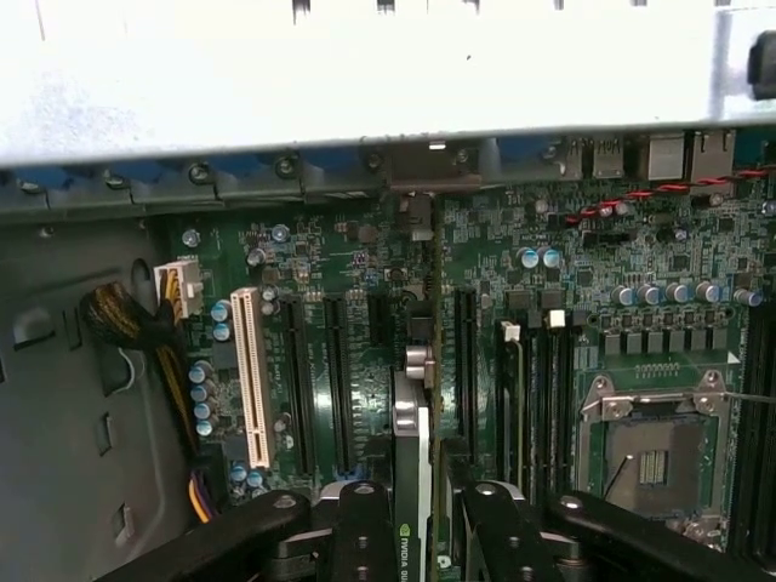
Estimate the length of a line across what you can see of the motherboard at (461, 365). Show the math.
Real size ≈ 27.4 cm
Endpoints: (191, 395), (750, 333)
Size in pixels = √((750 - 191)² + (395 - 333)²) = 562 px
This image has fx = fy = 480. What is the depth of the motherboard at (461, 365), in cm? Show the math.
Distance = focal length · real size / size in pixels = 480 · 27.4 / 562 = 23.4 cm
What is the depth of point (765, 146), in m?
0.210
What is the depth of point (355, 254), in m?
0.223
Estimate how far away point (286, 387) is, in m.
0.234
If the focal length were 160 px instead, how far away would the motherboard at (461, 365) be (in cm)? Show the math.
Distance = focal length · real size / size in pixels = 160 · 27.4 / 562 = 7.8 cm
